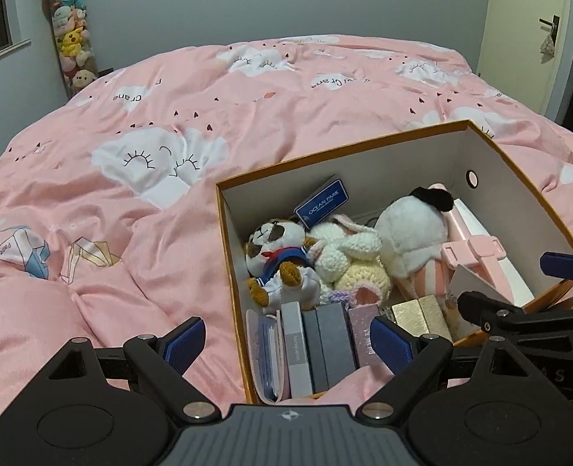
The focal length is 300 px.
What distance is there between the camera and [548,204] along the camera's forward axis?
20.7 cm

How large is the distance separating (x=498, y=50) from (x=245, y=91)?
240.6cm

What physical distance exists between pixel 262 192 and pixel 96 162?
0.311 m

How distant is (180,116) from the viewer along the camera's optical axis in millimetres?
608

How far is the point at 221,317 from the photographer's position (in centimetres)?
30.5

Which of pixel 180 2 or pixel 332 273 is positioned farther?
pixel 180 2

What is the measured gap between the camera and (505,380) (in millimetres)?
58

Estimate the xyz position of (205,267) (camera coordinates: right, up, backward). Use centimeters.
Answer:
(-9.1, -3.8, -33.3)

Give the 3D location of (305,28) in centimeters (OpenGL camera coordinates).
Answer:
(13.3, 146.2, -182.3)

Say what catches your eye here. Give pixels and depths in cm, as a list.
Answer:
- pink cloud-print bed (166, 111): 62.3 cm

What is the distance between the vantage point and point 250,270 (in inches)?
12.09

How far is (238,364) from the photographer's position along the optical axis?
0.272 metres

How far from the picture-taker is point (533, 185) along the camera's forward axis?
0.731 feet

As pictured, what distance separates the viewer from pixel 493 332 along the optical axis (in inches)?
4.82

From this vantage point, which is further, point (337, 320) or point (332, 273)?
point (332, 273)

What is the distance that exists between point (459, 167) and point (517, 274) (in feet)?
0.520

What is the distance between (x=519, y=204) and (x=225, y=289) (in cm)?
33.3

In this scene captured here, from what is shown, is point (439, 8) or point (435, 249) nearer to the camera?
point (435, 249)
